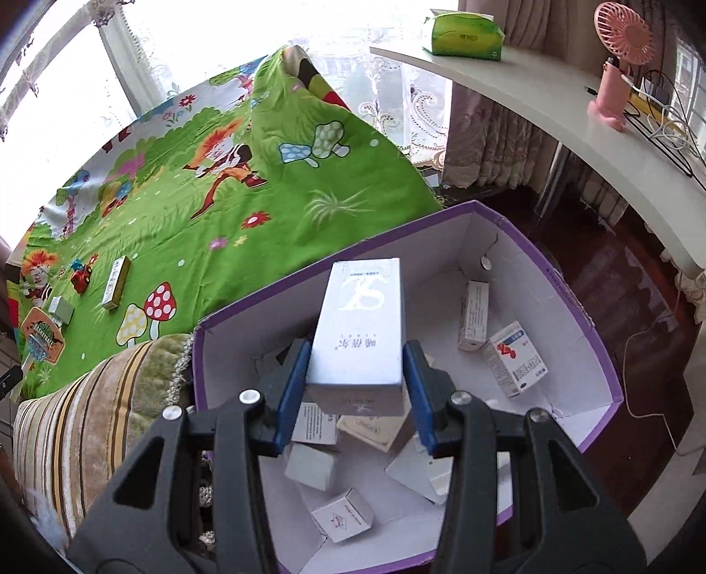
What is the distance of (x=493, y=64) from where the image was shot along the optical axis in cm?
30.4

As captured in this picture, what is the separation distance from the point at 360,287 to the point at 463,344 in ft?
0.58

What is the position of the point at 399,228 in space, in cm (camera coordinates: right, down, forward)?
(3.7, -4.1, 23.4)

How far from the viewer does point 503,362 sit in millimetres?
226

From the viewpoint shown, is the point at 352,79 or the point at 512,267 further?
the point at 352,79

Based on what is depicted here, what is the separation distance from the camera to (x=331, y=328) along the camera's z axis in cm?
12.4

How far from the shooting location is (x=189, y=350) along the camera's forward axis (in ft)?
0.66

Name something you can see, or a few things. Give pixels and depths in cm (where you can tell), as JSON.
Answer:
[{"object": "green tissue pack", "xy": [465, 35]}, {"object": "white shelf", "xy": [551, 102], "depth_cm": 21.1}, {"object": "pink fan", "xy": [618, 66]}, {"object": "open purple storage box", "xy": [573, 304], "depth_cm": 17.2}, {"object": "tall white box", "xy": [360, 326], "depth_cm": 12.2}]

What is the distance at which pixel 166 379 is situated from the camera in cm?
16.4

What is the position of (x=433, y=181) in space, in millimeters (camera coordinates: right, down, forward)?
(299, -369, 1006)

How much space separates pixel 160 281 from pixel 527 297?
40.3 centimetres

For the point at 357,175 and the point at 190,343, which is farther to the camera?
the point at 357,175

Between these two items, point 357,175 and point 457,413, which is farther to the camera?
point 357,175

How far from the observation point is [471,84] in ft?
0.86

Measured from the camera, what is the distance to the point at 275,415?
0.07m

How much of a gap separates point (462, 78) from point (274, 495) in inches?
20.20

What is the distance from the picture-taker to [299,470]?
201mm

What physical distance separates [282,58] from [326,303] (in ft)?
1.39
